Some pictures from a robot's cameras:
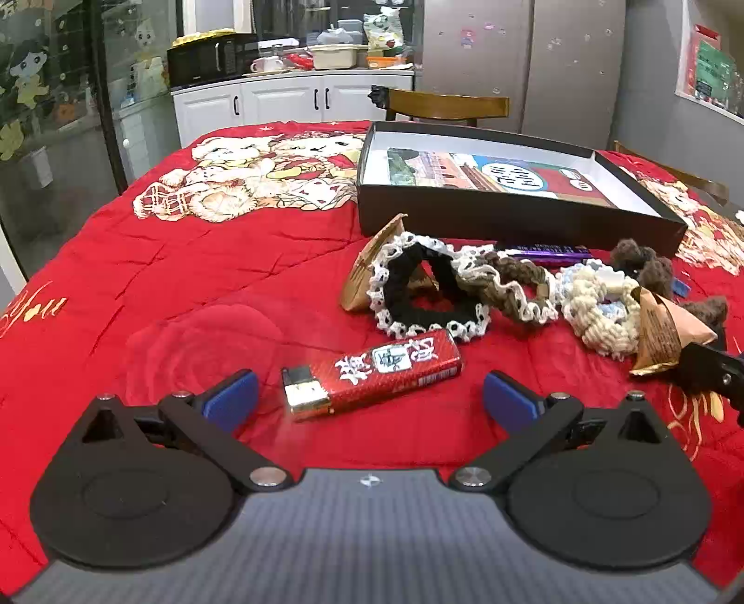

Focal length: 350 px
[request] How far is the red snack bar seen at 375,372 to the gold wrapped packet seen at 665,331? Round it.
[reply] 16 cm
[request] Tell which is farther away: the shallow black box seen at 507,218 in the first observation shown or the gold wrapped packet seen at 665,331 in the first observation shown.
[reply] The shallow black box
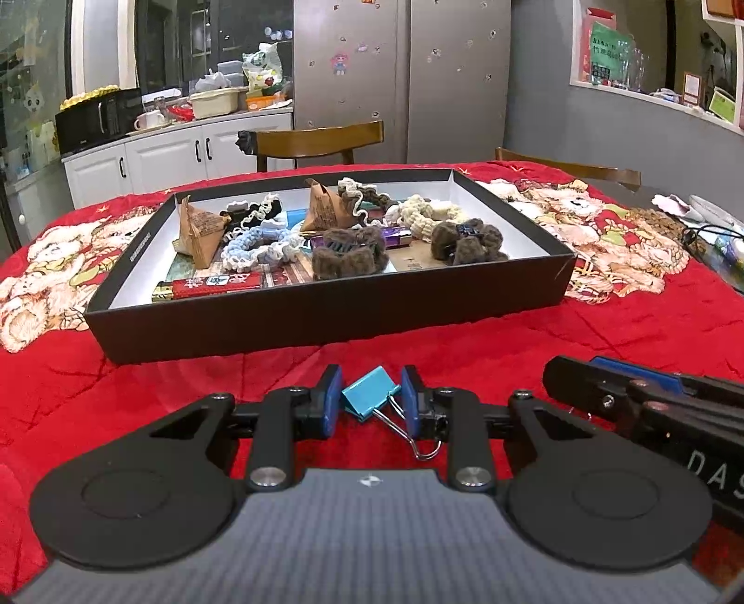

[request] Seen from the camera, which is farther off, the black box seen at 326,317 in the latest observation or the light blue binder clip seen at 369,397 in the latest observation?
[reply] The black box
